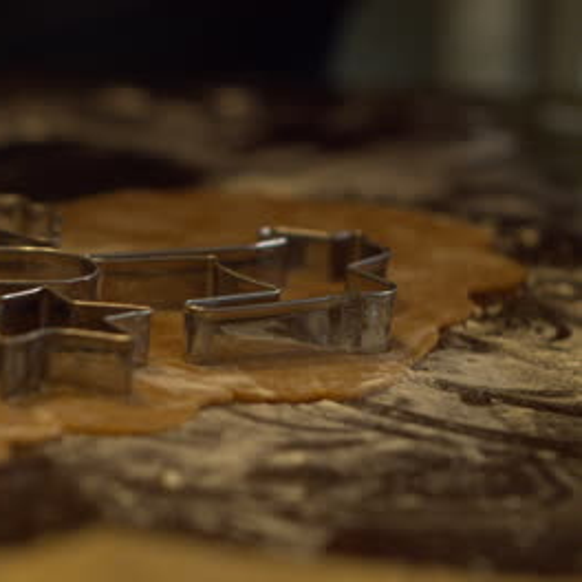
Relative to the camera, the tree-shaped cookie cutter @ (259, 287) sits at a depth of 48.5 cm.
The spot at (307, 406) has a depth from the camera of 45.1 cm.
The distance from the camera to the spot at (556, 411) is 45.9 cm.
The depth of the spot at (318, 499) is 40.0 cm.
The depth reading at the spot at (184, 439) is 42.5 cm.
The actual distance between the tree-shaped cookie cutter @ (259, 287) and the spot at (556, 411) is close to 7.4 cm.
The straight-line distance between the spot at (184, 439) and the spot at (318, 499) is 3.7 cm.
